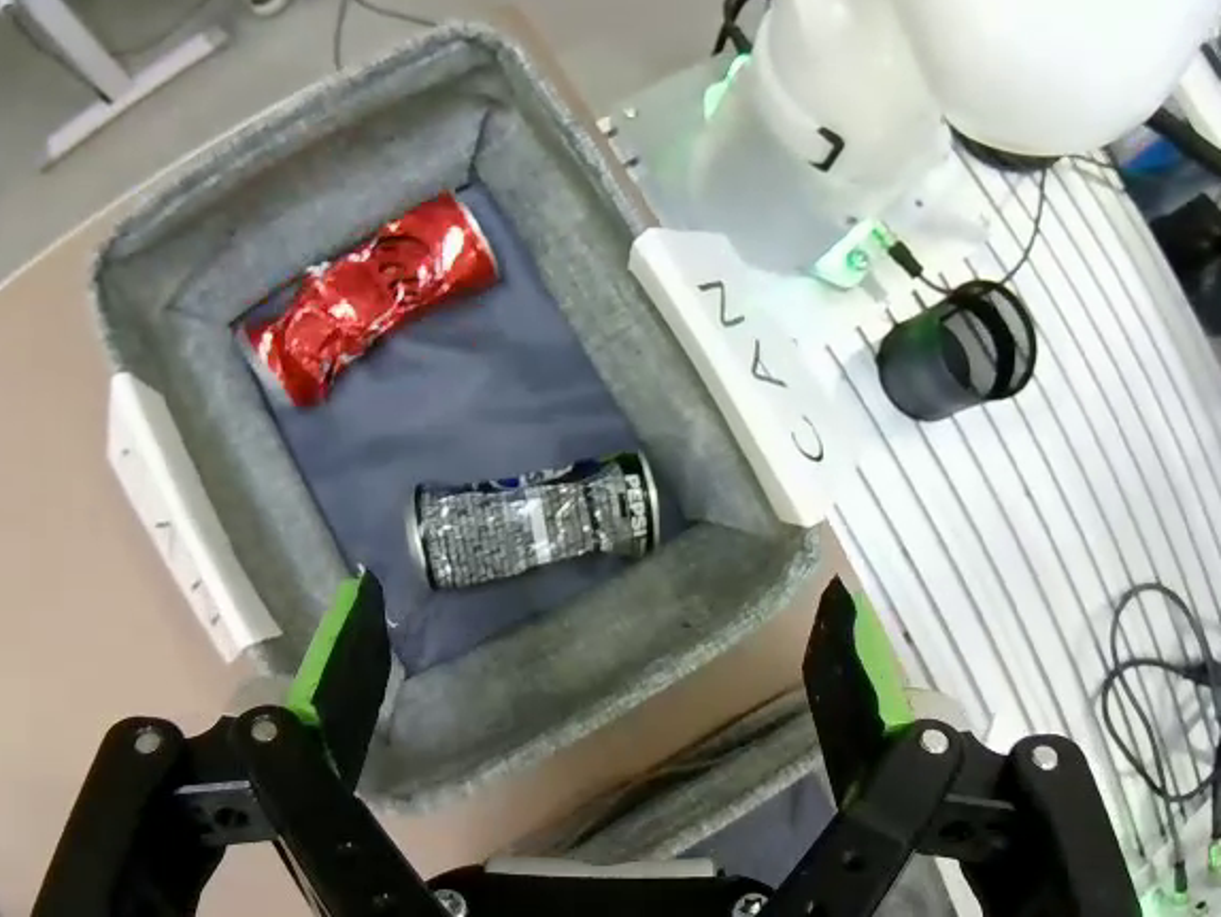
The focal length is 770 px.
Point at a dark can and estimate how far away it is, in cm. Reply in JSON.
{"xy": [537, 518], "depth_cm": 34.1}
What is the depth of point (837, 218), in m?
0.454
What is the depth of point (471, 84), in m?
0.353
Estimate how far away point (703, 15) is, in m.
1.407
